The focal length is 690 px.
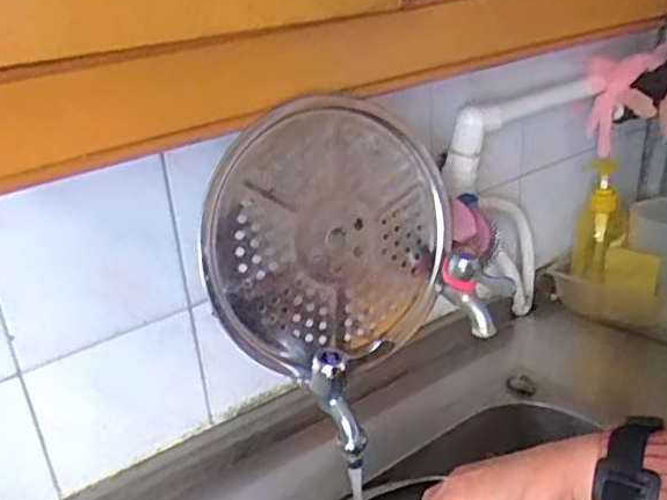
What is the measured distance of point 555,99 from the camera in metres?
0.77

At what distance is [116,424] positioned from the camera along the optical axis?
62.2cm

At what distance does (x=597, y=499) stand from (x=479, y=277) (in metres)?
0.21

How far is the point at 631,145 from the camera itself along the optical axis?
2.825ft

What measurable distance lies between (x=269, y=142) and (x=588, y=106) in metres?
0.49

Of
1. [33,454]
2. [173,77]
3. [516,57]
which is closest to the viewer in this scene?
[173,77]

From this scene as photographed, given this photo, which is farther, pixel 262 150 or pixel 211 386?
pixel 211 386

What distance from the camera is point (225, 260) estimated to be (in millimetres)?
516

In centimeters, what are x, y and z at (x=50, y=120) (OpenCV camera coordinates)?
(-18.5, -8.5, 44.4)

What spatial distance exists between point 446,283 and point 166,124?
267 mm

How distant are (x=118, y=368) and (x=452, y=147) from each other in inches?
15.22

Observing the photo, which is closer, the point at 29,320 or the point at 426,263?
the point at 29,320

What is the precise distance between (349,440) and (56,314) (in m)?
0.25

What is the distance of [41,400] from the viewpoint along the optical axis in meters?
0.57

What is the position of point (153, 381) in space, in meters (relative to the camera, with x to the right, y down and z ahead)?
(-0.166, 0.121, 0.635)

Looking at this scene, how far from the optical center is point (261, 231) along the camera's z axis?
528mm

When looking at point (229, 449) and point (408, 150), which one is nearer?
point (408, 150)

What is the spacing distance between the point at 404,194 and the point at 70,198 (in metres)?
0.27

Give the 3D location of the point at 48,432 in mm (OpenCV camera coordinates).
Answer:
(-242, 154, 583)

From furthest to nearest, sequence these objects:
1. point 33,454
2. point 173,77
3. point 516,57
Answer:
point 516,57 > point 33,454 > point 173,77

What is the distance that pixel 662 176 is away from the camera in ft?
2.89

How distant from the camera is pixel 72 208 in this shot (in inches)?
20.68

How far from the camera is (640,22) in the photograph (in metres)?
0.81
